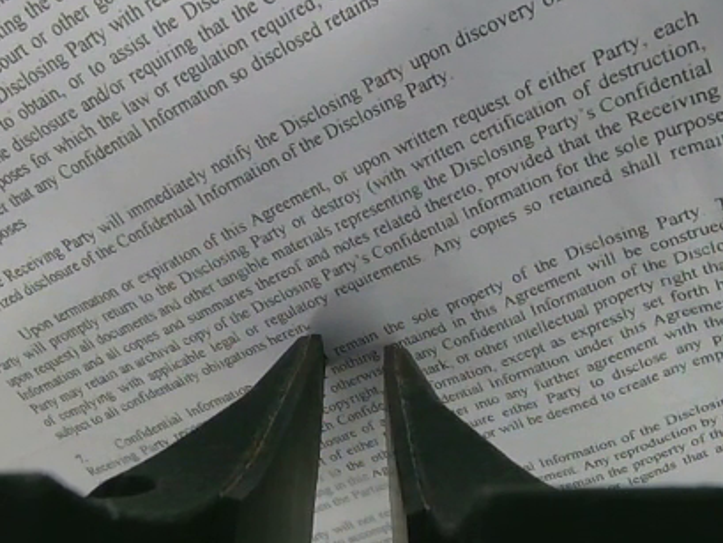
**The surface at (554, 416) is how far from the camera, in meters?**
0.156 m

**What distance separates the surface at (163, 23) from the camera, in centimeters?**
12.6 cm

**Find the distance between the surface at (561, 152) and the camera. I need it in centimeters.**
13.0 cm

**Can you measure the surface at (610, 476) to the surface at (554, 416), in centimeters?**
2.3 cm

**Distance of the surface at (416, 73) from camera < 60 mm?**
no

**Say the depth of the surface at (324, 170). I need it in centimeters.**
13.6 cm

